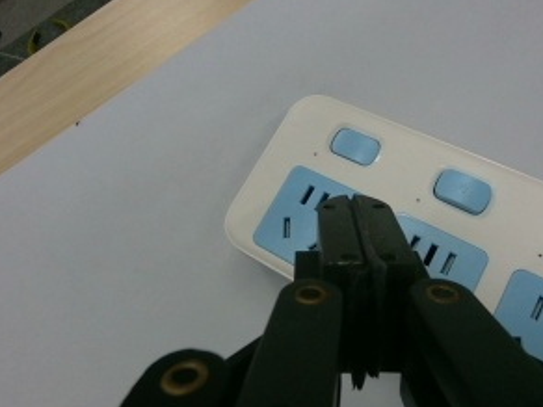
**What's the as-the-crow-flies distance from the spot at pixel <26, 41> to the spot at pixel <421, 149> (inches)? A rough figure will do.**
63in

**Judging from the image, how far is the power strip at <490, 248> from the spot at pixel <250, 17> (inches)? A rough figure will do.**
7in

